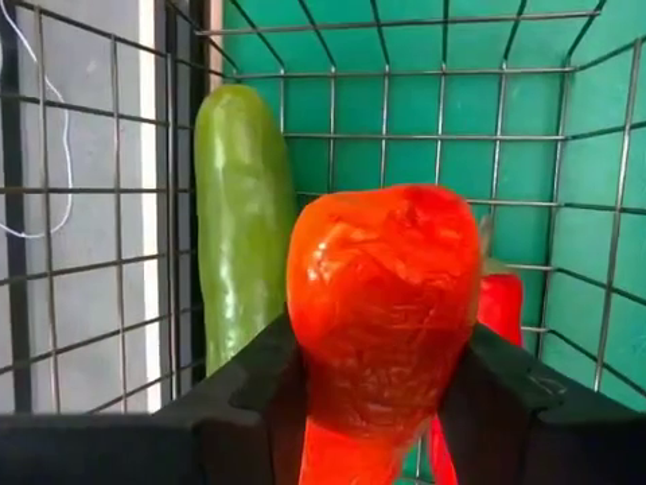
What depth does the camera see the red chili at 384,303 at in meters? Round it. roughly 0.07 metres
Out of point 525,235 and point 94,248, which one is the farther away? point 94,248
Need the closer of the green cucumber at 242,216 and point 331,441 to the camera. point 331,441
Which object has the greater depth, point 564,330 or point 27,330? point 27,330
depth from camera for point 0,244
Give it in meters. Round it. roughly 0.27 metres
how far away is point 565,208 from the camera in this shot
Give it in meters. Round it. roughly 0.18 metres
